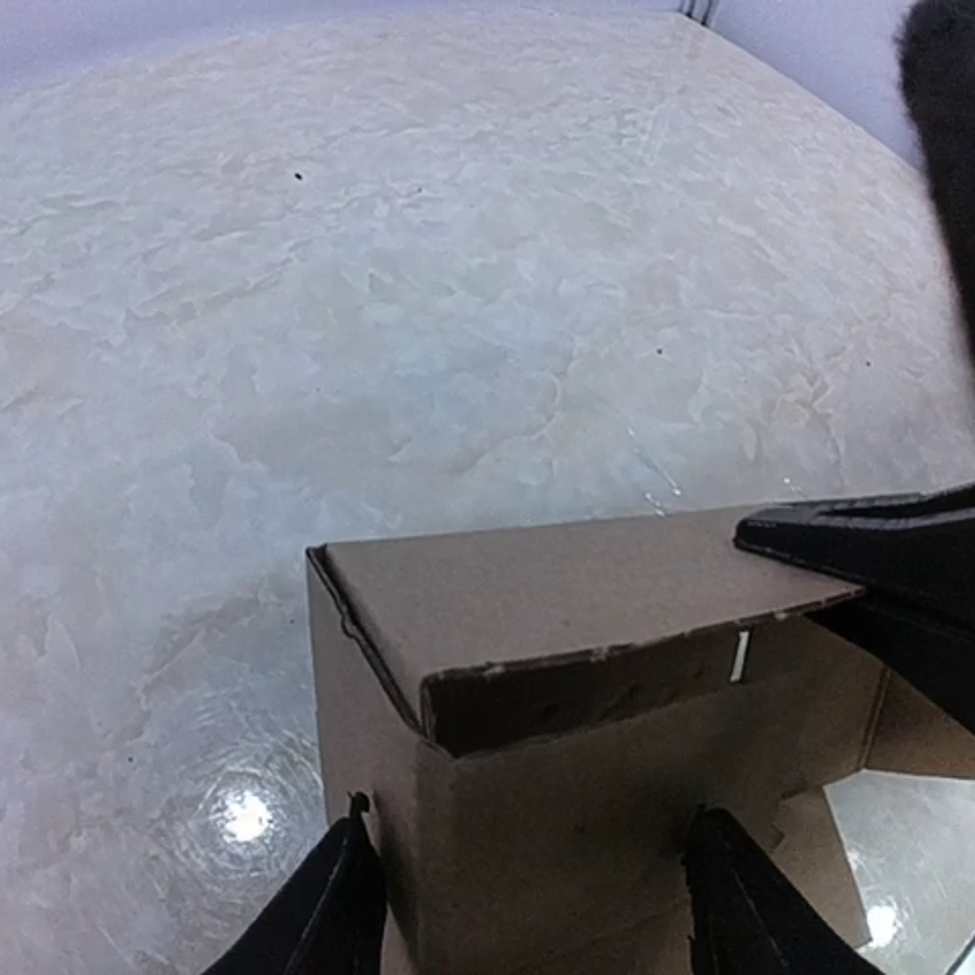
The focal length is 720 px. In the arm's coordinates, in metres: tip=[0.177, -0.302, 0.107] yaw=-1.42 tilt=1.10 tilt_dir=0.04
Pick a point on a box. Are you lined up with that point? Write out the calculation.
Box: pixel (543, 691)
Going straight down, the gripper lands at: (532, 843)
Offset right in the image ~ -0.003 m
Offset up in the image ~ 0.015 m
Image right, in the arm's axes = (cos(yaw), sin(yaw)) = (cos(-1.42), sin(-1.42)) = (0.150, -0.989)
Image up, in the arm's axes = (-sin(yaw), cos(yaw)) = (0.989, 0.150)
Move = offset right * image right + offset up * image up = -0.003 * (0.150, -0.989) + 0.015 * (0.989, 0.150) = (0.014, 0.005) m
Goal = tip + move = (0.177, -0.302) + (0.014, 0.005) = (0.191, -0.297) m
Distance to move = sqrt(0.014**2 + 0.005**2) = 0.015 m
Lined up (within 0.02 m)? 0.015 < 0.02, so yes
